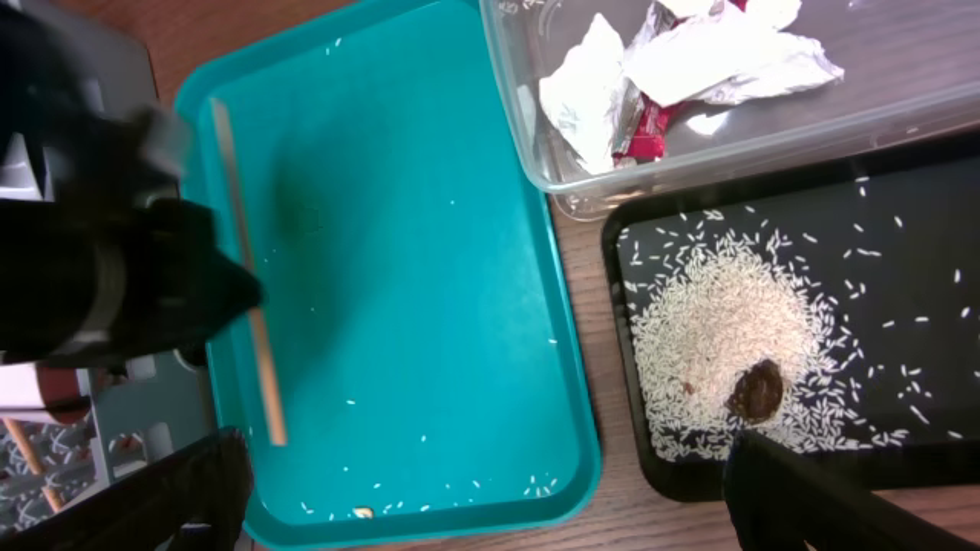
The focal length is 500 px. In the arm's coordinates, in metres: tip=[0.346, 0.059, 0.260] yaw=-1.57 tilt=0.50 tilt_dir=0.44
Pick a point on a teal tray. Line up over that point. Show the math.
Teal tray: at (440, 426)
Spot straight below the gripper: (572, 333)
Error right in the image: about -0.100 m
Error up in the image: about -0.075 m
Image right, in the arm's axes = (cos(yaw), sin(yaw)) = (cos(-1.57), sin(-1.57)) = (0.001, -1.000)
Image up, in the arm's axes = (-sin(yaw), cos(yaw)) = (1.000, 0.001)
Move = error right * image right + error up * image up = -0.100 * (0.001, -1.000) + (-0.075) * (1.000, 0.001) = (-0.075, 0.100) m
Goal = tip + move = (0.346, 0.059) + (-0.075, 0.100) = (0.271, 0.159) m
Length of the move = sqrt((-0.075)^2 + 0.100^2) = 0.125 m
Lined up already (within 0.02 m)? 0.125 >= 0.02, so no
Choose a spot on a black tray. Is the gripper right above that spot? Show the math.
Black tray: at (924, 175)
Spot straight below the gripper: (572, 333)
Error right in the image: about 0.211 m
Error up in the image: about 0.101 m
Image right, in the arm's axes = (cos(yaw), sin(yaw)) = (cos(-1.57), sin(-1.57)) = (0.001, -1.000)
Image up, in the arm's axes = (-sin(yaw), cos(yaw)) = (1.000, 0.001)
Move = error right * image right + error up * image up = 0.211 * (0.001, -1.000) + 0.101 * (1.000, 0.001) = (0.101, -0.211) m
Goal = tip + move = (0.346, 0.059) + (0.101, -0.211) = (0.447, -0.152) m
Length of the move = sqrt(0.101^2 + (-0.211)^2) = 0.234 m
Lined up (within 0.02 m)? 0.234 >= 0.02, so no
